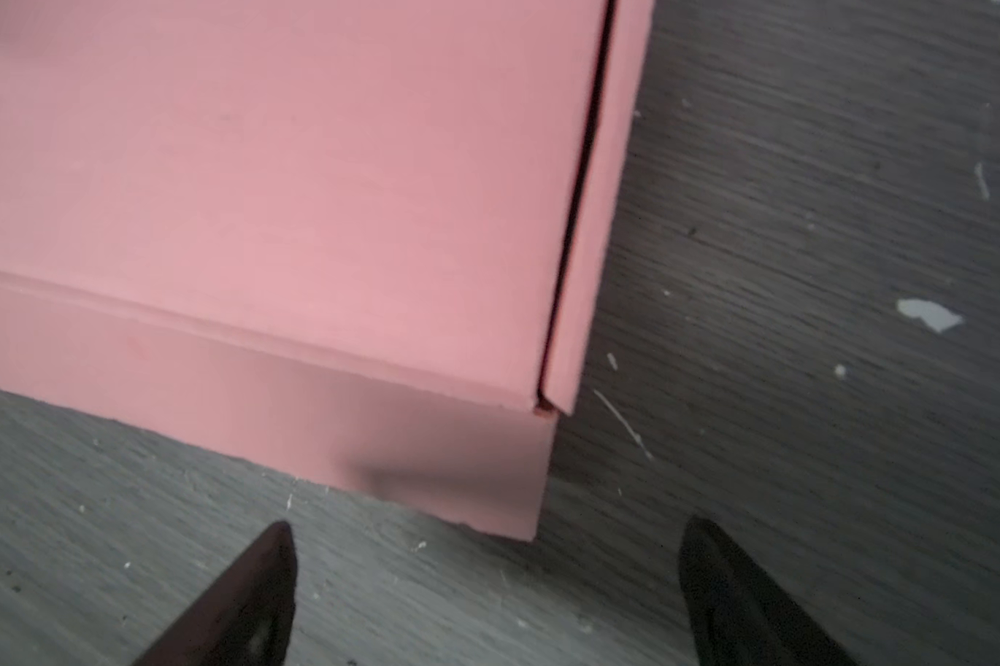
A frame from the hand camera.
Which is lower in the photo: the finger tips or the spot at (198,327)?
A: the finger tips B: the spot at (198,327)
A
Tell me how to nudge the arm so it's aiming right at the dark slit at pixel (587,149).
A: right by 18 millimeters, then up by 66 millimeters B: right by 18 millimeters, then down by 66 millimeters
A
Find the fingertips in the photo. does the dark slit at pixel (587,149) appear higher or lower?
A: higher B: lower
A
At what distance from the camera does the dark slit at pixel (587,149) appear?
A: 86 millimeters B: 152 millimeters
A
